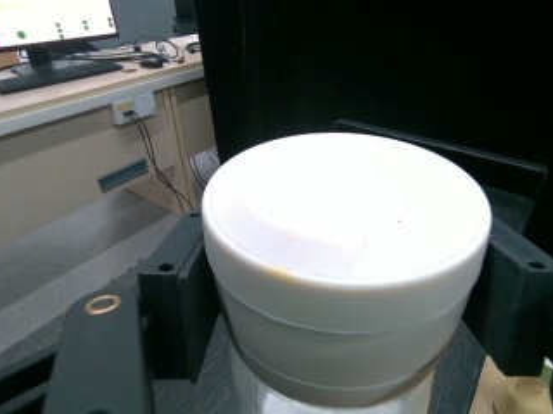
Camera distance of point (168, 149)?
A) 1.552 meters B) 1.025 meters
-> A
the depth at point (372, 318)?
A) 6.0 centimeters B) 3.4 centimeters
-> A
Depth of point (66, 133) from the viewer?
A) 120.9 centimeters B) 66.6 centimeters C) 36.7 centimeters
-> A
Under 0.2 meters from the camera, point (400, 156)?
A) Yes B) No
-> A
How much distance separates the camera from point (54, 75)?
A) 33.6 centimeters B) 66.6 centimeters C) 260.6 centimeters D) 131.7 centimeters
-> D
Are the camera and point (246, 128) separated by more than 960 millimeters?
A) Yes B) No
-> A
